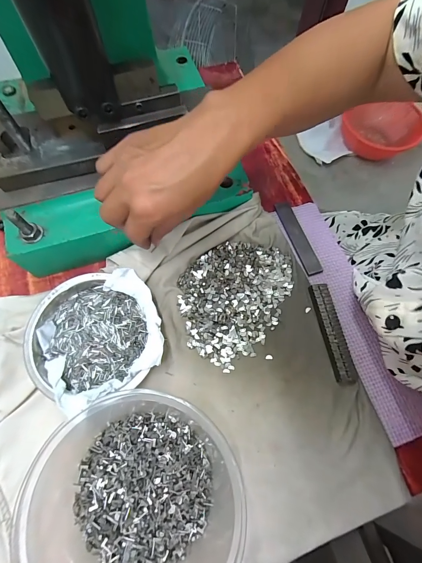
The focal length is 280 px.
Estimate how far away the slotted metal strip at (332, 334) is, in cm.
28.5
